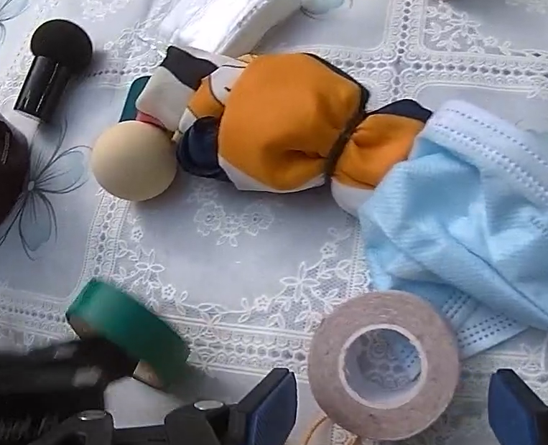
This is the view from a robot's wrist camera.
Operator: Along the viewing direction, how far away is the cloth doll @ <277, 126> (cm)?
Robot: 19 cm.
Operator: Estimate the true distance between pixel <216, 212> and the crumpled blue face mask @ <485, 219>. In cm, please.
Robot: 12 cm.
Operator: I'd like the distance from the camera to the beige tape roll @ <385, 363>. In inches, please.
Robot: 7 in.
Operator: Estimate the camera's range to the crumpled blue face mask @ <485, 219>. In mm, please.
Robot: 168 mm.
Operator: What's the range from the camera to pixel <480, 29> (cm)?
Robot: 24 cm.
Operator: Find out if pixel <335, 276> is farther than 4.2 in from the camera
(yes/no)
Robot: Yes.
